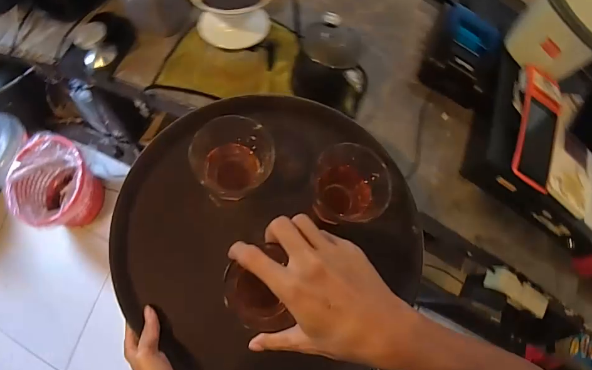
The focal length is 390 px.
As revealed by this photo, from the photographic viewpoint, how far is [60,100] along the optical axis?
4.809 feet

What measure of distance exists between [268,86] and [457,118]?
355mm

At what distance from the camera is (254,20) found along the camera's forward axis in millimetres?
557

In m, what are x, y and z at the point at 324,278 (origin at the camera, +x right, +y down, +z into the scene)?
(0.021, 0.067, 0.277)

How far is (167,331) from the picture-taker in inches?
14.52

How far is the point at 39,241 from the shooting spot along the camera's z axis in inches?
55.93

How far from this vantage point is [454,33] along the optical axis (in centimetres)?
64.8

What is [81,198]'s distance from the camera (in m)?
1.18

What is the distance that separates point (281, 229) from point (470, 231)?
0.46m

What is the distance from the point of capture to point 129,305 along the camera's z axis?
0.36 m

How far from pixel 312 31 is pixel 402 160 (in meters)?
0.26

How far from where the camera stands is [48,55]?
2.086ft

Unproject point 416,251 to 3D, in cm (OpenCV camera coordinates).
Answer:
(13.9, 7.1, 42.2)

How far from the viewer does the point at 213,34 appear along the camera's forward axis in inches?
21.96

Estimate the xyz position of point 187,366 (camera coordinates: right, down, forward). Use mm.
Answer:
(-111, 190, 359)
